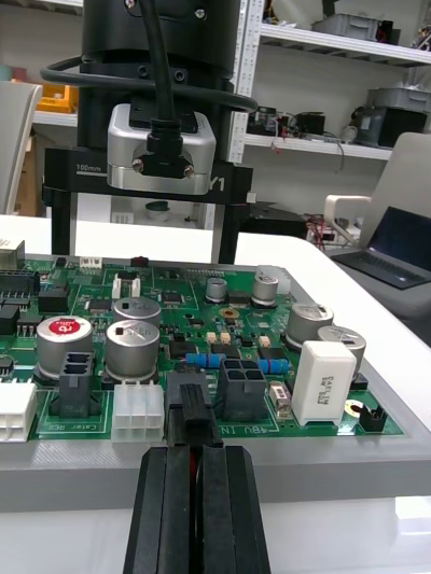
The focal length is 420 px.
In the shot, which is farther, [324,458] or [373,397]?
[373,397]

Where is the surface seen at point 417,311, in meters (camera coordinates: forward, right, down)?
(1.355, 0.642, 0.078)

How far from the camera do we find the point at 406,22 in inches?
111.30

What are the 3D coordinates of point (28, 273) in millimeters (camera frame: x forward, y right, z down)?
(201, -90, -7)

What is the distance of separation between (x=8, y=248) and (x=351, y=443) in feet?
0.617

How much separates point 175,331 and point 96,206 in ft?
8.845

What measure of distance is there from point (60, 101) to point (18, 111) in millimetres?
1533

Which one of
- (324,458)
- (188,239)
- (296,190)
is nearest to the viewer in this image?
(324,458)

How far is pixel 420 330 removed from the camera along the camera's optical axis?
88.99 inches

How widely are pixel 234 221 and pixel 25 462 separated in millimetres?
172

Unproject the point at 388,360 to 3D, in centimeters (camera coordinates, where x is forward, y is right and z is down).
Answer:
(48.0, 19.4, 8.2)

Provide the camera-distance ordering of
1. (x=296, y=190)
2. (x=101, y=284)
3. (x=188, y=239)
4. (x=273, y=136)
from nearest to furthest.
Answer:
(x=101, y=284) < (x=188, y=239) < (x=273, y=136) < (x=296, y=190)

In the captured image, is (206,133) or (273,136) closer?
(206,133)

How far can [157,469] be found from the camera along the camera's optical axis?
10.2 centimetres

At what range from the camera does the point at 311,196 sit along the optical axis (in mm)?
2920

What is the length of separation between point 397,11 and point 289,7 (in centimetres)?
79.0

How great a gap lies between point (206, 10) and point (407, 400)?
376 millimetres

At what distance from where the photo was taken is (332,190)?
9.592 ft

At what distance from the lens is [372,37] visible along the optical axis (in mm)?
2403

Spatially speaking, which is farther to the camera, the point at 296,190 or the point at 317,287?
the point at 296,190

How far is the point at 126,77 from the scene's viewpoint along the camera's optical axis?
190mm

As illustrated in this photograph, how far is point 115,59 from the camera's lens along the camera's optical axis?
0.190 metres

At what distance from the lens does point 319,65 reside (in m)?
2.705
